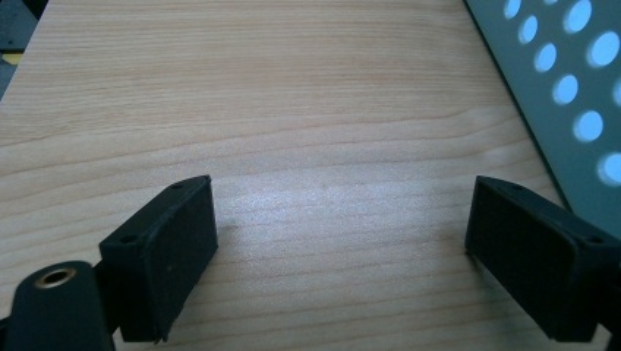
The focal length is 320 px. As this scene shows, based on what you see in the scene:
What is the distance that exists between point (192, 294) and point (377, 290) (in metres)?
0.06

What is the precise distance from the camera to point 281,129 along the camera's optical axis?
14.1 centimetres

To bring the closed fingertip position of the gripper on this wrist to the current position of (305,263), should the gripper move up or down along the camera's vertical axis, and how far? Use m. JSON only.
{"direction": "down", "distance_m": 0.024}

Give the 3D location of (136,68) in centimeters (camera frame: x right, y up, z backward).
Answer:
(-8.4, 5.2, -15.2)

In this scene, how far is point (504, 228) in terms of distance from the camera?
9.0 centimetres

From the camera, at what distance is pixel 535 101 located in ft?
0.47

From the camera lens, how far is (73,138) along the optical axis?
0.435 feet

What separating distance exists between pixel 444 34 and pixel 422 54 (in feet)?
0.07

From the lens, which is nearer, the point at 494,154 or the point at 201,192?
the point at 201,192

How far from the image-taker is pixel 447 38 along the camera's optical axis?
0.567 feet

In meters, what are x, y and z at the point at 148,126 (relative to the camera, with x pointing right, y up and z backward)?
(-0.070, 0.021, -0.137)

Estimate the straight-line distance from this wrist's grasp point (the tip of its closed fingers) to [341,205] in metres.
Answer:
0.01

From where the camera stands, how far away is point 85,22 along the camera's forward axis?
0.549 ft

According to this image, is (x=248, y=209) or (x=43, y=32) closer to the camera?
(x=248, y=209)

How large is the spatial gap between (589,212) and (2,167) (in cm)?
23.3

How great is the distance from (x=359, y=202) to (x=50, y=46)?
0.560 ft

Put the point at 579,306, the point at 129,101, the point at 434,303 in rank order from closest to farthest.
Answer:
the point at 579,306 → the point at 434,303 → the point at 129,101

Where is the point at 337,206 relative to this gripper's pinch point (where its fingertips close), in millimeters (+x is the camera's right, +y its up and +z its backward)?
(1, -5, -11)

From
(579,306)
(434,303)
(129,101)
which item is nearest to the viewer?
(579,306)

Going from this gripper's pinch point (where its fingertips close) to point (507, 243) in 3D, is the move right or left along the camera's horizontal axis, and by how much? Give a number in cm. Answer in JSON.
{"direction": "right", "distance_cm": 4.6}

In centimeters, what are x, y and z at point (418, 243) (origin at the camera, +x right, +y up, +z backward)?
(4.0, -2.5, -11.9)

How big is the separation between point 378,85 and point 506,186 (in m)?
0.08

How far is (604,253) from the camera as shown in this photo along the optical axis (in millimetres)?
66

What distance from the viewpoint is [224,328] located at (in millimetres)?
103

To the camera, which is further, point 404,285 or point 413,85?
point 413,85

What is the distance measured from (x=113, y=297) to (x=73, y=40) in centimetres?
15.9

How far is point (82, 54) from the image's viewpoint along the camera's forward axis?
155mm
